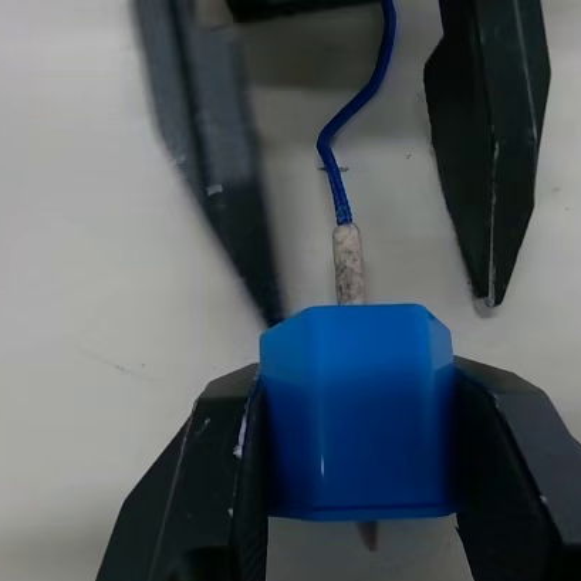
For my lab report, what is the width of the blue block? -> 2.7 centimetres
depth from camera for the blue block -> 7.6 centimetres
